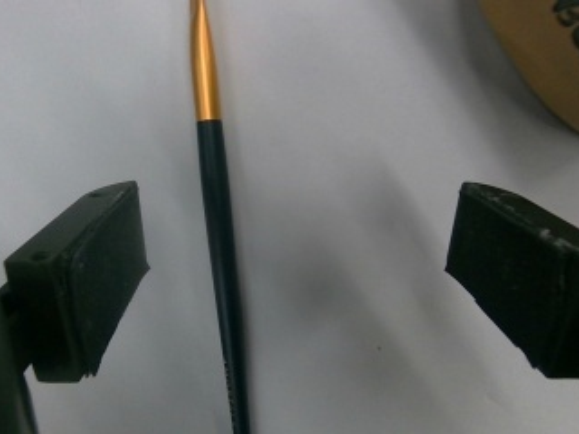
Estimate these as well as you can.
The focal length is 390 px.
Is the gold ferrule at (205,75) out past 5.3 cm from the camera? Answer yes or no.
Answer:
Yes
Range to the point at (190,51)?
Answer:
11.3 cm, roughly.
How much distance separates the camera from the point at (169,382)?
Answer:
Roughly 12.7 cm.
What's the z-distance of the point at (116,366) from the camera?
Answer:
The depth is 12.6 cm.
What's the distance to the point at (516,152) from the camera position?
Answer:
It's about 12.2 cm away.
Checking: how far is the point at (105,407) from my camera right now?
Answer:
I'd estimate 12.7 cm.
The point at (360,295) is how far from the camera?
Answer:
I'd estimate 12.6 cm.
